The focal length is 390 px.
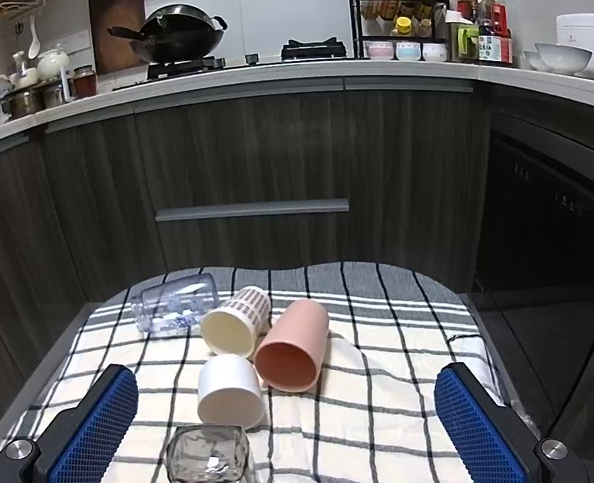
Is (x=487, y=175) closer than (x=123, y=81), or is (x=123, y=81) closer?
(x=487, y=175)

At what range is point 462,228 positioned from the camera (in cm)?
112.6

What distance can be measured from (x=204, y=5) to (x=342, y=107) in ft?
2.905

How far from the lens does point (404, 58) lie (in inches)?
46.31

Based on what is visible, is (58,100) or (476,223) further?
(58,100)

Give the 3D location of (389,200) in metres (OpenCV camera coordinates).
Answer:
(0.271, -0.121, 1.107)

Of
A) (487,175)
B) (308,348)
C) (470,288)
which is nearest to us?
(308,348)

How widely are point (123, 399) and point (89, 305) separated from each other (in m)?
1.474

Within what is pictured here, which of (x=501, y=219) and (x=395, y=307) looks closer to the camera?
(x=395, y=307)

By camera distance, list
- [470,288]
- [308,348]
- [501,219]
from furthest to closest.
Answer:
[470,288], [501,219], [308,348]

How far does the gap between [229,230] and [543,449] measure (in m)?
1.144

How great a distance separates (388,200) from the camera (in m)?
1.107

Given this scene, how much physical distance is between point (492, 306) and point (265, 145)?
31.65 inches

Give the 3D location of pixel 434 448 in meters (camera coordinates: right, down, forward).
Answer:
(0.141, 0.206, 0.333)

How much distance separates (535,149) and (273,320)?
2.176 ft

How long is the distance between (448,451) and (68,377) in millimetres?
488

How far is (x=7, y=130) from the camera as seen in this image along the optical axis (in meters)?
0.881

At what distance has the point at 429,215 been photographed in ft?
3.667

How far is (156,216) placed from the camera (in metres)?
1.169

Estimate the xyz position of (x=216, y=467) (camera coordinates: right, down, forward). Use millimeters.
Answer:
(-59, 167, 248)

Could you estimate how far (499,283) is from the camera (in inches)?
38.15

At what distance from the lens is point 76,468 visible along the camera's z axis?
0.220 ft

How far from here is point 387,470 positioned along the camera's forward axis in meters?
0.318
